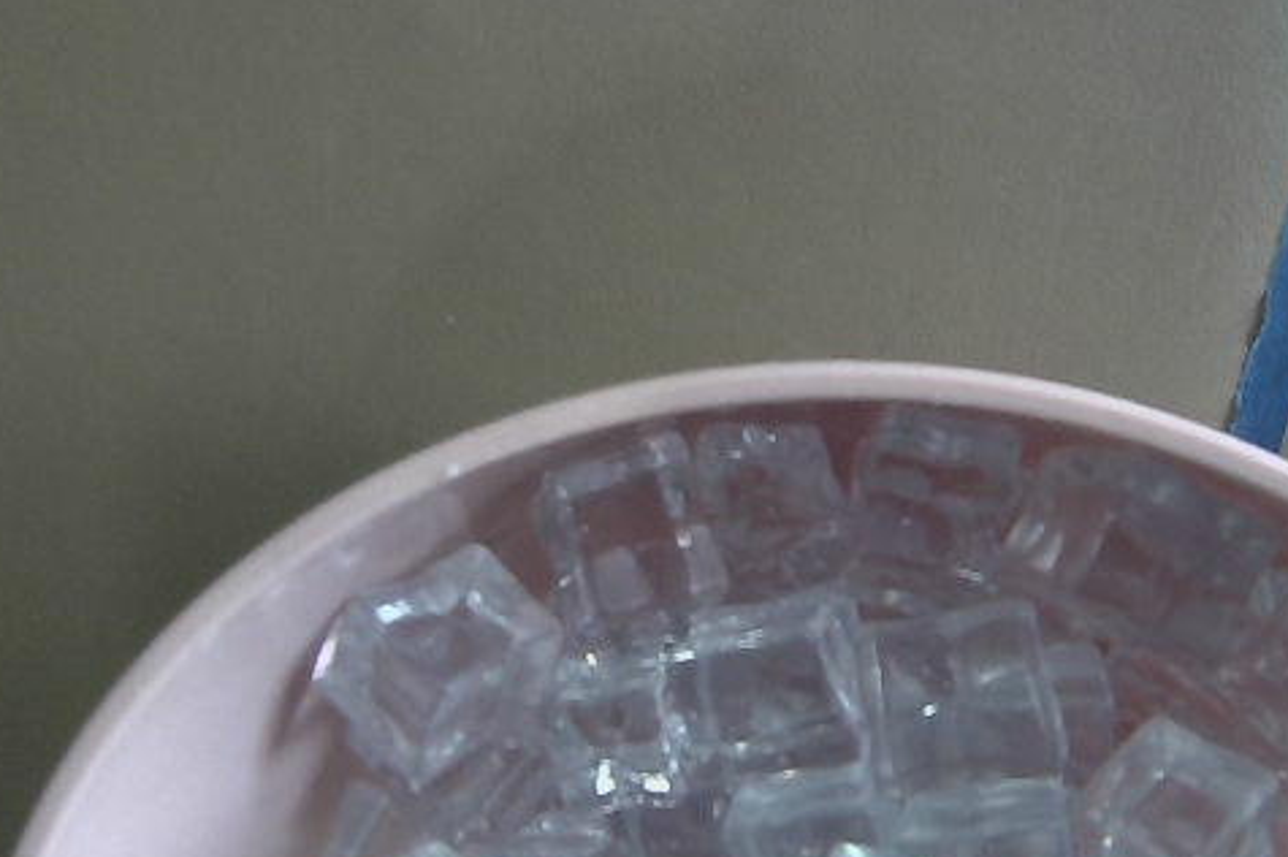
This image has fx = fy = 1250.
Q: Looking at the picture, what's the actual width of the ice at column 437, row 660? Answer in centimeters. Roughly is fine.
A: 3cm
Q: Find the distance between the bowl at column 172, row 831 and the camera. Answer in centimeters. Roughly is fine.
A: 16cm
